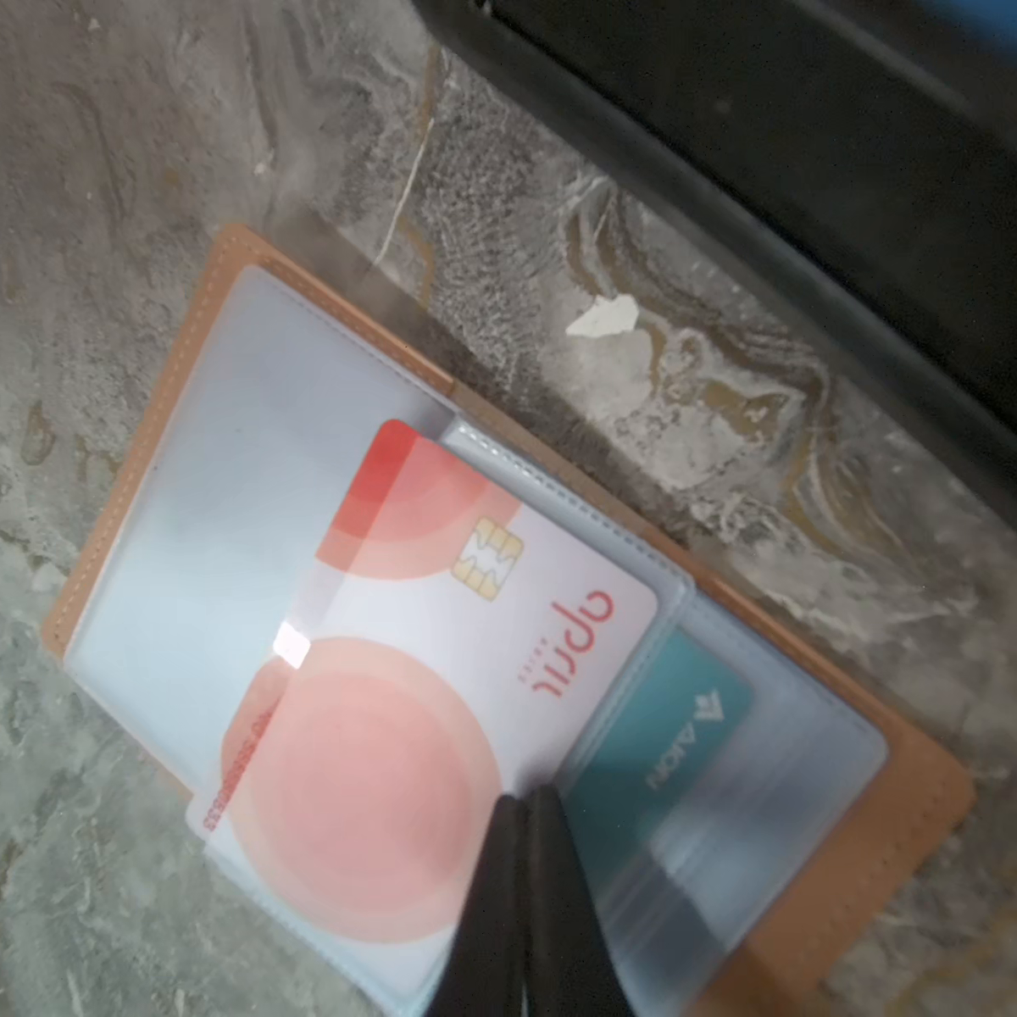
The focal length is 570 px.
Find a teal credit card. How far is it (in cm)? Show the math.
Pixel: (685, 711)
Edge pixels: (603, 736), (683, 795)
Apparent size = √((683 - 603)² + (795 - 736)²) = 99 px
Physical size ≈ 1.5 cm
Distance = focal length · physical size / apparent size = 570 · 1.5 / 99 = 8.6 cm
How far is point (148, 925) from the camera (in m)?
0.140
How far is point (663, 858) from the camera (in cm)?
9.1
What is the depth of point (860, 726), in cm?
8.5
